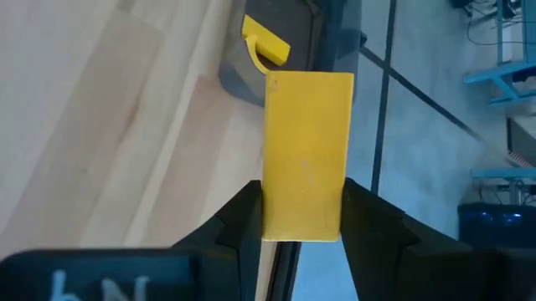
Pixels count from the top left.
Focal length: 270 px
Let me know the depth of the yellow block at (306, 155). A rough figure will do. Tell me briefly. Answer: The yellow block at (306, 155) sits about 4 inches away.
Compared to 0.48 inches, is the yellow block at (306, 155) wider? Write 1 for yes and 0 for no. Answer: 1
